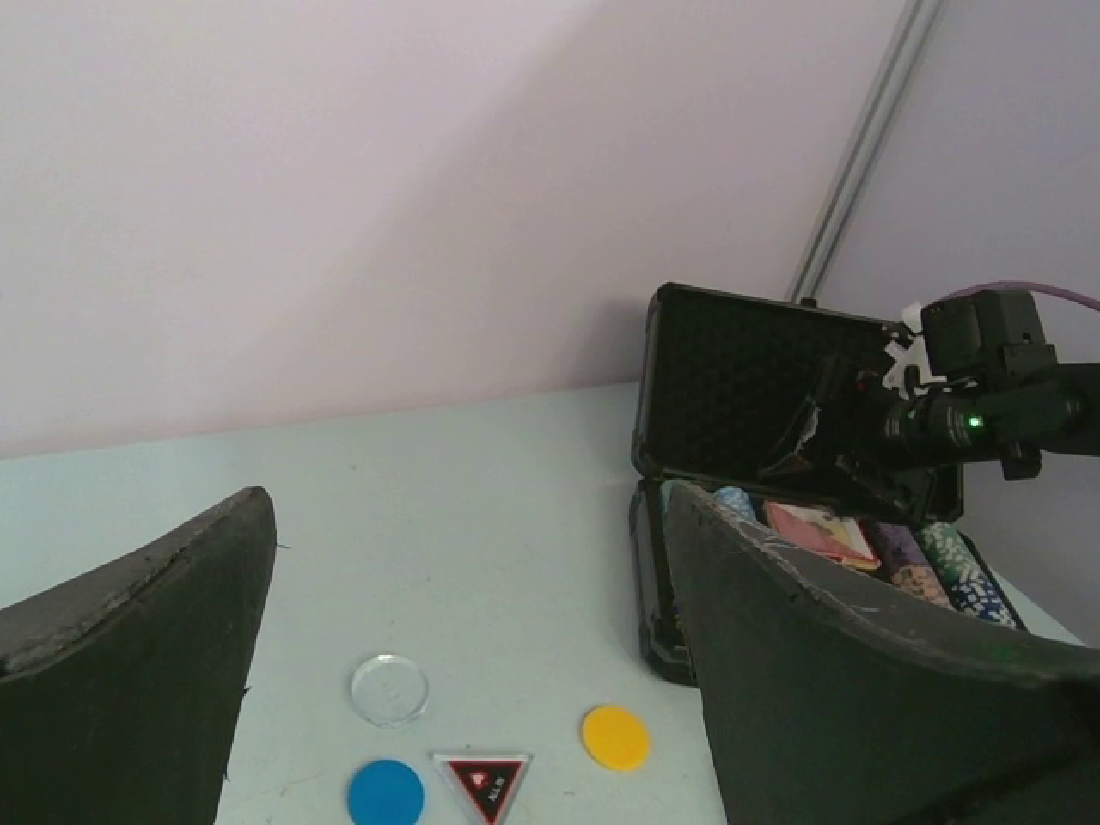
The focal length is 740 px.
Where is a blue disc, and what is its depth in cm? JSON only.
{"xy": [384, 794], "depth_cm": 48.6}
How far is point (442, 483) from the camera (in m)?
0.75
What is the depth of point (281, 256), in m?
0.69
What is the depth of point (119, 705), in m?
0.08
